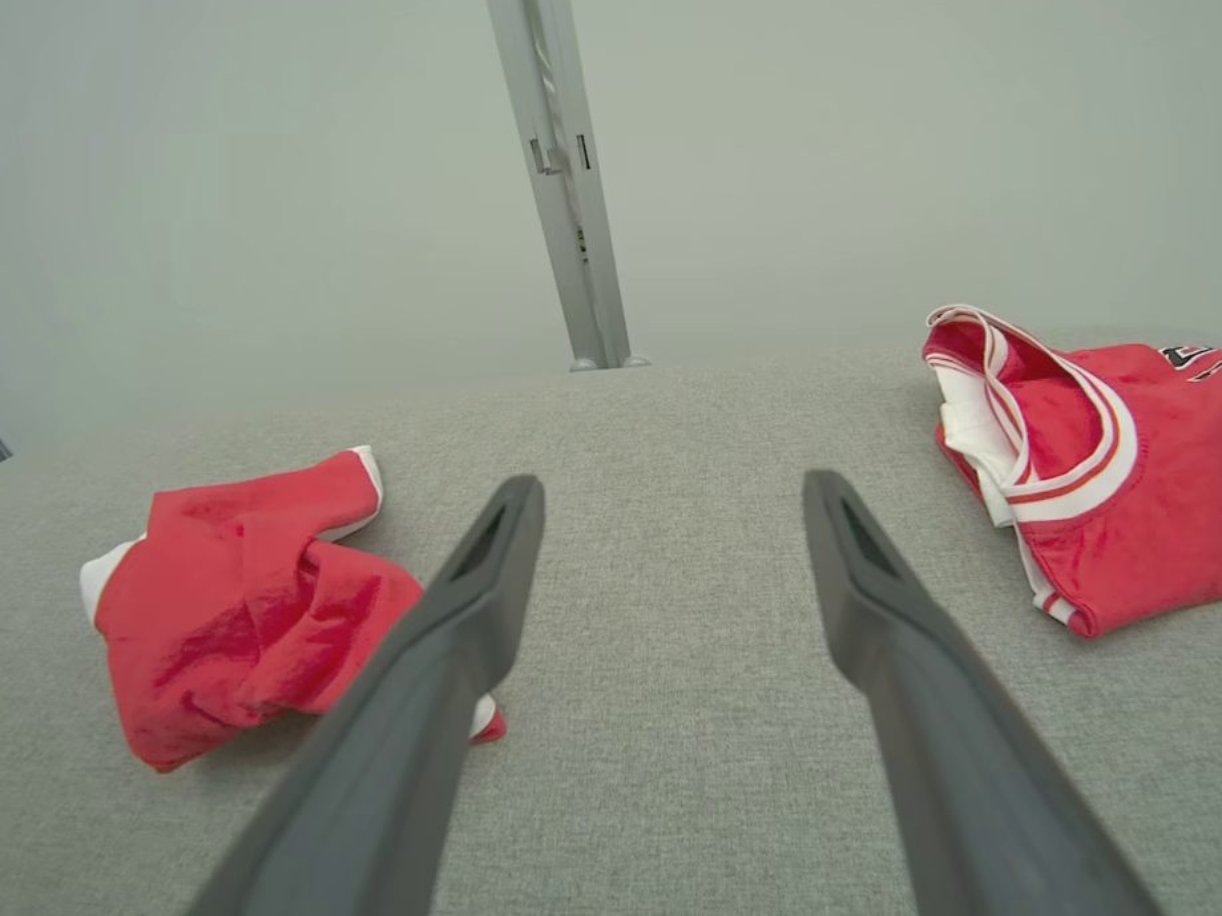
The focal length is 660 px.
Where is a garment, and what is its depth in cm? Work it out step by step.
Location: (244, 613)
Opposite edges: (108, 651), (376, 557)
Apparent size = sqrt((376 - 108)**2 + (651 - 557)**2) = 284 px
Real size ~ 10.3 cm
Depth = focal length * real size / apparent size = 660 * 10.3 / 284 = 23.9 cm
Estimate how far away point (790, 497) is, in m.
0.343
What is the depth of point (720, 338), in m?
0.800
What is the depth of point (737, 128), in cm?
66.8
